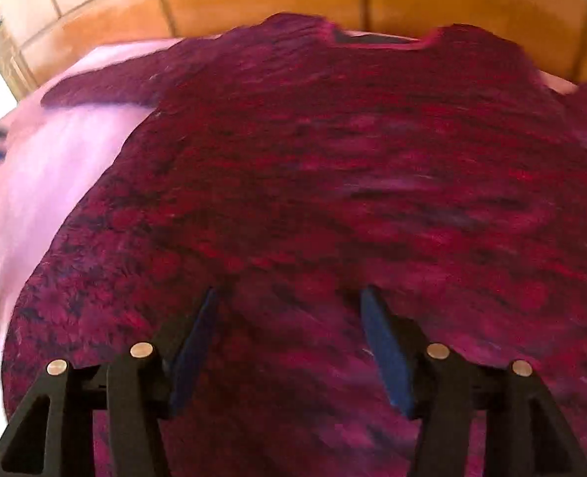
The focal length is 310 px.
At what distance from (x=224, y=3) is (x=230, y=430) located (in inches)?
23.73

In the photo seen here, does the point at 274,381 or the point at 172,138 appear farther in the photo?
the point at 172,138

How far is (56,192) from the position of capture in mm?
232

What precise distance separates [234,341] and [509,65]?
1.123ft

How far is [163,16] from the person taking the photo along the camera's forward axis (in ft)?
1.498

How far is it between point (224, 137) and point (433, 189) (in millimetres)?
145

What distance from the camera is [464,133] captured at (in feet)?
0.576

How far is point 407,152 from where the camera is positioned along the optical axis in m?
0.172

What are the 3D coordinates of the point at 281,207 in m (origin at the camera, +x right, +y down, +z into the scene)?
(-0.007, -0.017, 0.166)

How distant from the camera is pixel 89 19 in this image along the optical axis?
1.524 ft

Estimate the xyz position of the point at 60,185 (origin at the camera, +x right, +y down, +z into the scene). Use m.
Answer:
(-0.232, -0.049, 0.235)

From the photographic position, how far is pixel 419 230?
0.473 feet

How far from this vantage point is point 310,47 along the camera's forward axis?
0.275 m

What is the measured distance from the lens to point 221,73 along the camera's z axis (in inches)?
10.34

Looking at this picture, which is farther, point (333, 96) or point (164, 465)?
point (333, 96)

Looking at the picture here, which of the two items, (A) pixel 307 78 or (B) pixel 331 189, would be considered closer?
(B) pixel 331 189

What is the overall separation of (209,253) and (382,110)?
0.152 metres

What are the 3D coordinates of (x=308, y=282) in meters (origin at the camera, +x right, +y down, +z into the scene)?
(0.007, 0.020, 0.140)

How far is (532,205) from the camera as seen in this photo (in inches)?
5.42

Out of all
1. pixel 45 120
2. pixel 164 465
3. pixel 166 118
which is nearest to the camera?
pixel 164 465

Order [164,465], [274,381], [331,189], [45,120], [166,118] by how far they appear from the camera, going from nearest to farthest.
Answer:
[164,465] → [274,381] → [331,189] → [166,118] → [45,120]

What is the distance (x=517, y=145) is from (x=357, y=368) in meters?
0.182

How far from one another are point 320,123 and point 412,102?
75mm
